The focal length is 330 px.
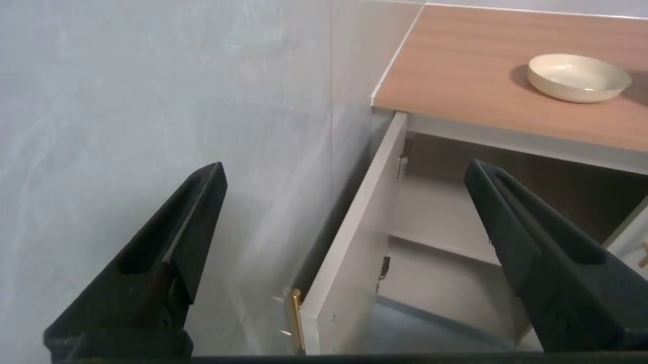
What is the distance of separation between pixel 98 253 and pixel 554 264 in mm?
150

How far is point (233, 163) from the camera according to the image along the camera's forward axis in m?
0.196

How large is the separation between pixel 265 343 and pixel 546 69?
0.643 m

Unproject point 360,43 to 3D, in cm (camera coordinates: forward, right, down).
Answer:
(38.0, 4.5, -16.6)

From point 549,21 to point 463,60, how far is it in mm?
376

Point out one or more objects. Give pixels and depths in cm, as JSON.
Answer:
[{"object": "open cabinet door", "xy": [344, 252], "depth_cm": 30.6}, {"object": "plate", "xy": [578, 77], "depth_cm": 56.7}]

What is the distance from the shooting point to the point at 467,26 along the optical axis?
2.601 ft

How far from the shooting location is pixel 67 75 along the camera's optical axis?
0.098 metres

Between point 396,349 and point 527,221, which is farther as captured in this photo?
point 396,349

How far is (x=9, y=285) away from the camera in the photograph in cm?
9.8

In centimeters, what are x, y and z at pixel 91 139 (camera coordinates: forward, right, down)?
(11.0, -7.9, -1.6)

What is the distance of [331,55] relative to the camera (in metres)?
0.299

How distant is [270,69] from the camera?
208mm

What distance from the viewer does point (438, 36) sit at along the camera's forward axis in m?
0.740

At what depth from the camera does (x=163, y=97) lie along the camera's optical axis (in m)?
0.135

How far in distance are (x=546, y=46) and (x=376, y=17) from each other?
519mm

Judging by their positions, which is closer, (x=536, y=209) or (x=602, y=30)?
(x=536, y=209)

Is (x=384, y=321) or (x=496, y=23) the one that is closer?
(x=496, y=23)
